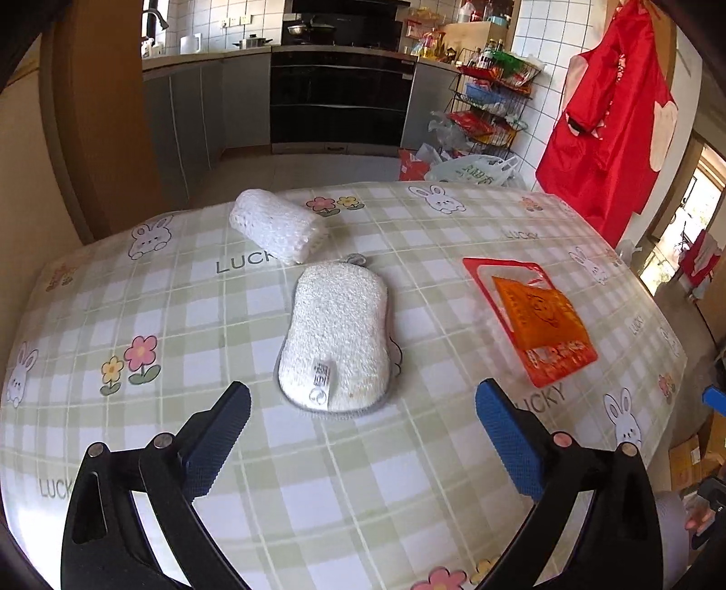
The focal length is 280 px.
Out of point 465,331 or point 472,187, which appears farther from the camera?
point 472,187

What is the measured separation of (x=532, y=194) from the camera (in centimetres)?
56.3

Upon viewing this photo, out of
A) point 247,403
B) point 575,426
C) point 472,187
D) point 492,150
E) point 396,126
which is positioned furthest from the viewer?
point 396,126

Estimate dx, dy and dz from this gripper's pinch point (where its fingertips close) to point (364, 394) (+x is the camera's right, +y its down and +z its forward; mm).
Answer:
(3, 30, 60)

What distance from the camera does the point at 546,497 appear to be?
0.04 meters

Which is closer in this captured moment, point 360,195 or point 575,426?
point 575,426

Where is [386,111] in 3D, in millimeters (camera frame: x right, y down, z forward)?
(171, -1283, 1568)

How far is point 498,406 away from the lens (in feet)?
0.29

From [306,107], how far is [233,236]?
166.8 centimetres

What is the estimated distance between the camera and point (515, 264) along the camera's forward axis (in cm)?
27.4

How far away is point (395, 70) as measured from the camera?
1328mm

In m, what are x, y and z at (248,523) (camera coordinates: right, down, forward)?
(-0.077, 0.151, 0.133)

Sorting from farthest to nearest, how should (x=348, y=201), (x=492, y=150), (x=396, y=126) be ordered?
(x=396, y=126), (x=492, y=150), (x=348, y=201)

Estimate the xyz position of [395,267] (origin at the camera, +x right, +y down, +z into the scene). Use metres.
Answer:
(0.039, -0.039, 0.312)

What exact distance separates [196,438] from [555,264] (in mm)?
489

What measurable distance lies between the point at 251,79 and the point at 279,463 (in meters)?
1.94

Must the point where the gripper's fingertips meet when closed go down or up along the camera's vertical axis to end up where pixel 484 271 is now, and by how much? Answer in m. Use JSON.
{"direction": "up", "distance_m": 0.063}

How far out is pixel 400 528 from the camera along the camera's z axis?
14.4 centimetres

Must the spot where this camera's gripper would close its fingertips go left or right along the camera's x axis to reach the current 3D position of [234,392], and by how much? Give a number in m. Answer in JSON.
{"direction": "left", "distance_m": 0.048}

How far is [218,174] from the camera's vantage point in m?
1.40

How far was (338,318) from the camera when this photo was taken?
0.756ft

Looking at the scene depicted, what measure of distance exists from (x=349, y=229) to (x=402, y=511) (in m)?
0.31

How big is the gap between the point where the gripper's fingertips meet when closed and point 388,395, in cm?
9.4

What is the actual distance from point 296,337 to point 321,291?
0.05 m

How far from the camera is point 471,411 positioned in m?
0.21

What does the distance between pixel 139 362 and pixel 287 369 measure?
152 mm

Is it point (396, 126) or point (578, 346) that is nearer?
point (578, 346)
